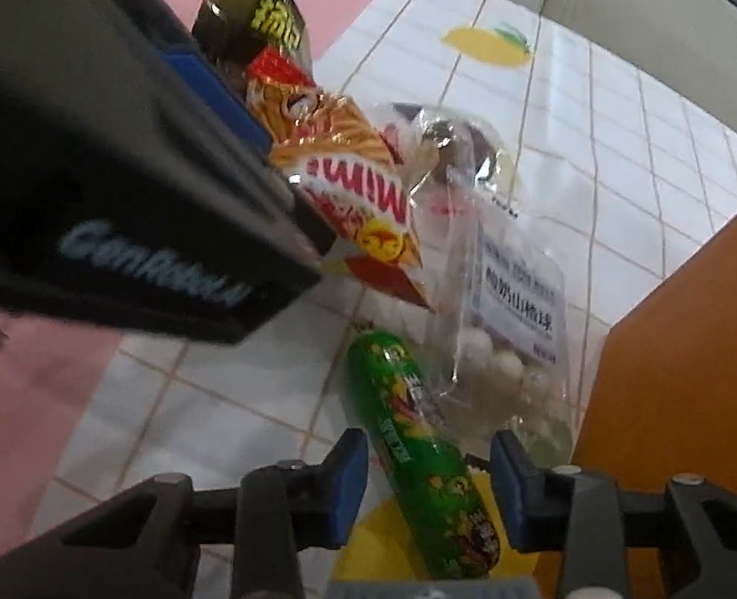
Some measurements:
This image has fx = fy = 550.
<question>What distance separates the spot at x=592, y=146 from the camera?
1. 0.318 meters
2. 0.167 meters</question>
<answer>1.</answer>
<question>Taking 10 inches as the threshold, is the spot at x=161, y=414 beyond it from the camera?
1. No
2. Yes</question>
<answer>1.</answer>
